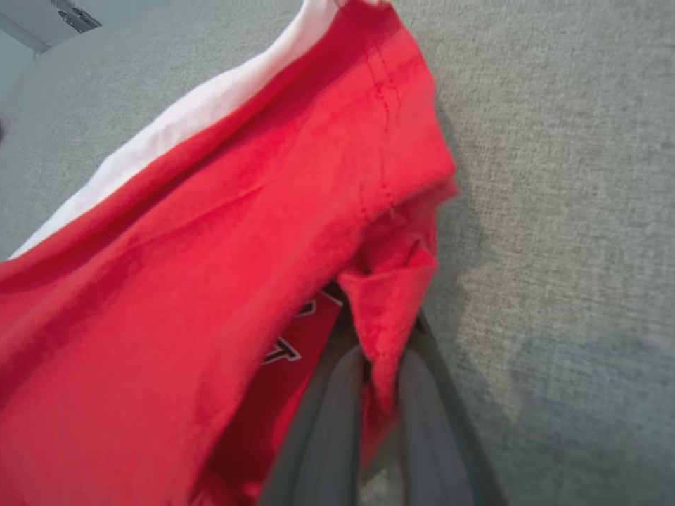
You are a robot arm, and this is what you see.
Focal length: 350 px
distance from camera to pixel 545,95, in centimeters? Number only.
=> 11.0
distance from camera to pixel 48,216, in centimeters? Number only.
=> 23.6
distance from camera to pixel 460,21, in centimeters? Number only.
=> 13.8
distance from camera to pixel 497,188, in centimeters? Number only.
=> 10.7
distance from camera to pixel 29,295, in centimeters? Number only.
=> 18.4
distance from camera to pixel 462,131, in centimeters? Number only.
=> 11.9
